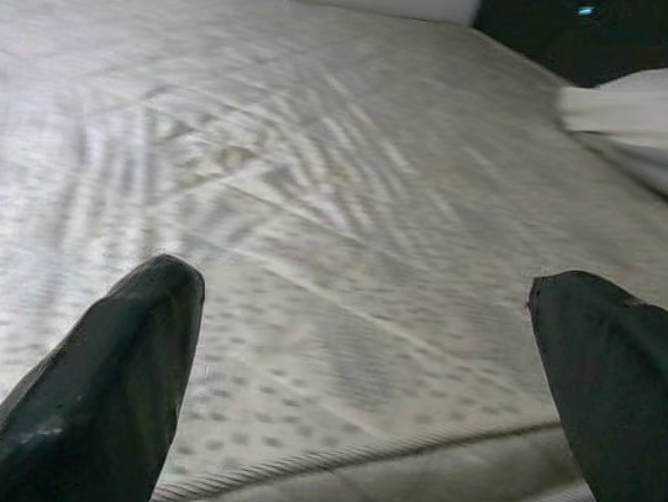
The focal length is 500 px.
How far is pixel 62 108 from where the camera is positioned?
0.614 m

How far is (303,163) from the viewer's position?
0.630 metres

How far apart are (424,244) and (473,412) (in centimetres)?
21.0

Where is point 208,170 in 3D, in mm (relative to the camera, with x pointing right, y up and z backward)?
(-143, 92, -569)

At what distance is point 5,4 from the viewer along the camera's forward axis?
87.3 cm

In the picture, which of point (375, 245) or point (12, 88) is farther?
point (12, 88)

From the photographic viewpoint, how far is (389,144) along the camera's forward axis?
2.429 feet

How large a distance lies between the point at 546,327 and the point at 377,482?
25.8 cm

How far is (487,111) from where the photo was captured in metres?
0.975

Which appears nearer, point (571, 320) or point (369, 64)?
point (571, 320)

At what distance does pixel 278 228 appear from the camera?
507mm

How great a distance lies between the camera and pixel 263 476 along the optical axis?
299mm

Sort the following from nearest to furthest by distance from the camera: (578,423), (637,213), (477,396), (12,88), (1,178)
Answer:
1. (578,423)
2. (477,396)
3. (1,178)
4. (12,88)
5. (637,213)

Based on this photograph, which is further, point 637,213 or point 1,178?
point 637,213

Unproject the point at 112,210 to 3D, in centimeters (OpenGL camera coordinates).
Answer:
(-21.0, 3.8, -47.4)

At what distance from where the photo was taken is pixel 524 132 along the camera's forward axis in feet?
3.046

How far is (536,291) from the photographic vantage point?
104 millimetres

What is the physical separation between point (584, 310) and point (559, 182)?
2.495 feet

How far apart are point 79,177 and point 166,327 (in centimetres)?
49.2

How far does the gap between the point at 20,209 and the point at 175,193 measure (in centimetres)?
14.0

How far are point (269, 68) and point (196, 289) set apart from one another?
2.855ft

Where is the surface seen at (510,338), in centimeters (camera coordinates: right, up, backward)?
(15.5, -7.7, -44.6)

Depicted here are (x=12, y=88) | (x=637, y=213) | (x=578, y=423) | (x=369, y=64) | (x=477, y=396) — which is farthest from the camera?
(x=369, y=64)
